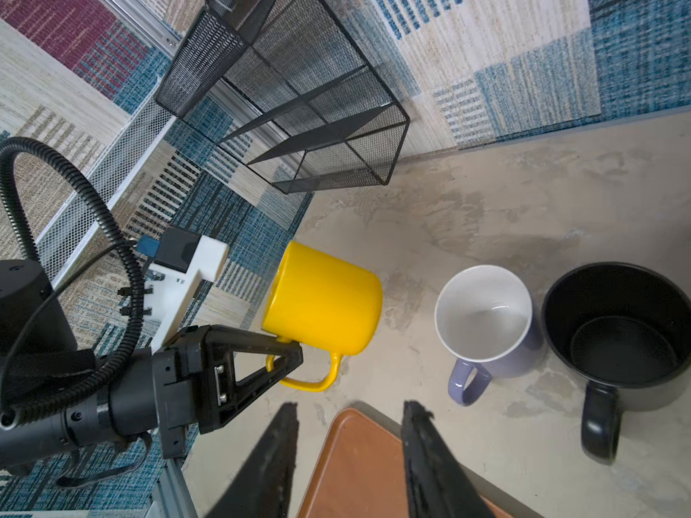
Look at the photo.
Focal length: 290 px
Does the gap between the lens and the purple mug at pixel 487,314 exceed 70 centimeters? Write 1 for yes and 0 for no.
Answer: 0
How far back from the lens is the black mug at pixel 621,323? No need to be exact. Tell me briefly.
Answer: It's about 26 centimeters away.
I'd like the distance from the camera to the yellow mug at pixel 321,304. No need to be exact. Tell me briefly.
Answer: The yellow mug at pixel 321,304 sits about 24 centimeters away.
Seen from the camera, which is farther off, pixel 553,488 or pixel 492,323? Tell me briefly.
Answer: Pixel 492,323 is further.
How long would a straight line from the yellow mug at pixel 321,304 to the purple mug at pixel 487,314 be? No need to be exact. Tell me briefly.
Answer: 22 centimeters
Of the two, pixel 151,192 and pixel 594,168, which is closest to the camera? Tell me briefly.
Answer: The nearer one is pixel 594,168.
